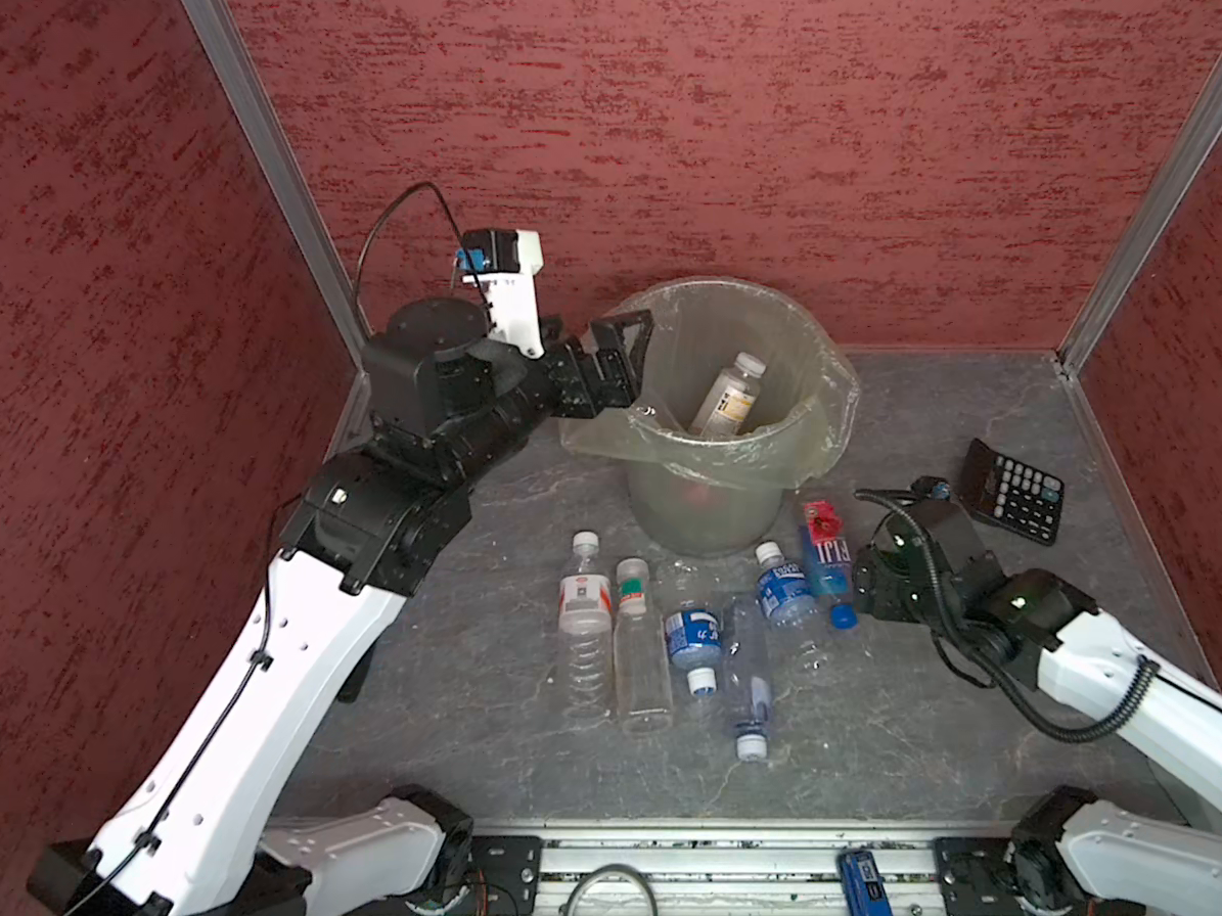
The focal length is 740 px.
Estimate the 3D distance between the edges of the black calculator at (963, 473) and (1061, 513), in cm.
14.3
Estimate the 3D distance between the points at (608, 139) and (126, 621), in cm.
76.8
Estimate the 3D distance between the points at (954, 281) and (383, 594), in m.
0.99
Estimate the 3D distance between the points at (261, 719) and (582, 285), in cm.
85.8
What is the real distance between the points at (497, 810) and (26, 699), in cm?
43.9
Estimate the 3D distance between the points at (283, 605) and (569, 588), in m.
0.52
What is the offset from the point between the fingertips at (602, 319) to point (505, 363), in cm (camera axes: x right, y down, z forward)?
-5.8, 4.5, -9.9
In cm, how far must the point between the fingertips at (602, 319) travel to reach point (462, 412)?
20.2
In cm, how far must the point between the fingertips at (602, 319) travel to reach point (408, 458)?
22.3
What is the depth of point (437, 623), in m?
0.94
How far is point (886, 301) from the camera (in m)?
1.18
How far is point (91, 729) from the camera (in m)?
0.71
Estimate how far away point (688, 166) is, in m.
1.00
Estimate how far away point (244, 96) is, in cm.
91.1
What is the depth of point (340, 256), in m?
1.14
